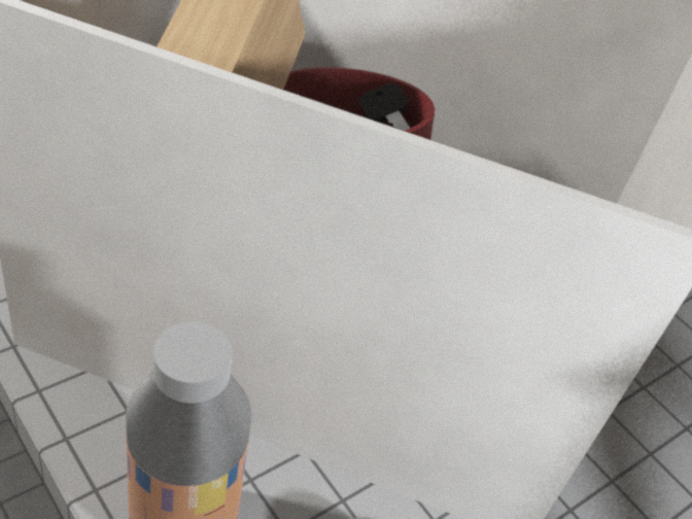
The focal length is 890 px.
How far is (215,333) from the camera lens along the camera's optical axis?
352 mm

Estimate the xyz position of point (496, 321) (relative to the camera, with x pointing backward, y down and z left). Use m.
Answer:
(-0.367, 0.026, -0.062)

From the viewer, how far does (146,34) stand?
20.22 inches

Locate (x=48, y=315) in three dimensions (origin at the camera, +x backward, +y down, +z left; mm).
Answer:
(-471, 30, 156)

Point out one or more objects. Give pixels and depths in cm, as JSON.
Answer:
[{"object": "bottle", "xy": [187, 429], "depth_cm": 35.0}, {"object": "key", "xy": [386, 105], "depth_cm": 46.2}]

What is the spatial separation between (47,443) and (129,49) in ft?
0.738

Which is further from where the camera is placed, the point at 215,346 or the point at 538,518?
the point at 538,518

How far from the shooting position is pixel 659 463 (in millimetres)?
512

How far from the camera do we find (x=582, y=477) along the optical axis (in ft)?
1.632

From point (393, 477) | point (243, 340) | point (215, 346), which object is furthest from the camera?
point (393, 477)

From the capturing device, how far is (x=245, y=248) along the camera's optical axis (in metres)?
0.388

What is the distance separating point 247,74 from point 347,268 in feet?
0.309

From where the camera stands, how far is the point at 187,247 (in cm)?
40.0

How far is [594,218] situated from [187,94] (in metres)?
0.159

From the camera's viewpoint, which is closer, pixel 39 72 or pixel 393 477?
pixel 39 72

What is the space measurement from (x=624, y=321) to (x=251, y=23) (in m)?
0.199

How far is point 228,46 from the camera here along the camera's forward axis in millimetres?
377

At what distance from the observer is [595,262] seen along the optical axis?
1.083 ft
